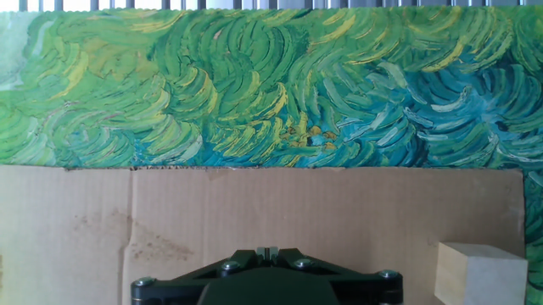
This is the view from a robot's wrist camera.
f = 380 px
Prompt: Depth of the spot at pixel 142,140 from the viewer? [cm] Format: JSON
Response: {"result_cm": 42.7}

Prompt: What's the range from the camera to the spot at pixel 167,274? [cm] Format: JSON
Response: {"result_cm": 41.6}

Prompt: What's the difference between how far the spot at pixel 120,116 is and how far the spot at pixel 489,275 is from the camera? [cm] Format: JSON
Response: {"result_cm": 6.8}

Prompt: Judging from the image, how far is the spot at pixel 167,274 from the spot at pixel 342,259? [cm] Format: JSON
Response: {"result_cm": 19.1}

